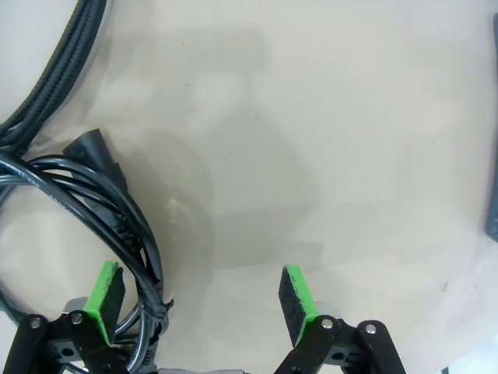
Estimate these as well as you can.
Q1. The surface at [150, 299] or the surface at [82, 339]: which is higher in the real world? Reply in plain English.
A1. The surface at [82, 339] is higher.

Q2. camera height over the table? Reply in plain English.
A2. It's 136 mm up.

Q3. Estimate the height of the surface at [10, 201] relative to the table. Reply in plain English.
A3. It's 0 mm up.

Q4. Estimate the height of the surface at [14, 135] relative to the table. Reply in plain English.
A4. Its height is 19 mm.

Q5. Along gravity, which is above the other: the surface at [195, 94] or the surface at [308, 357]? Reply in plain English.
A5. The surface at [308, 357] is higher.

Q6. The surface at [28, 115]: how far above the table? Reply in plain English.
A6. Its height is 19 mm.

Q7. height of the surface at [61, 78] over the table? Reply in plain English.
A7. Its height is 16 mm.

